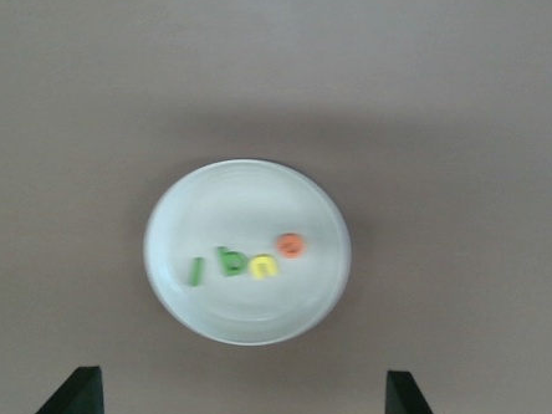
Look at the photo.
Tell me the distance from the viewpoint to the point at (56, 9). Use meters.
Approximately 0.441 m

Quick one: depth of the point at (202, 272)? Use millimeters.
Approximately 505 mm

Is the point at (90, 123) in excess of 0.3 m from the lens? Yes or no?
Yes

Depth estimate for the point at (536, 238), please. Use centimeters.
Approximately 48.0 cm

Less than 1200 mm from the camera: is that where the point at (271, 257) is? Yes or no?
Yes

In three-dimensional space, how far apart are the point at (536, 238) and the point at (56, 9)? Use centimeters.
Approximately 51.3 cm

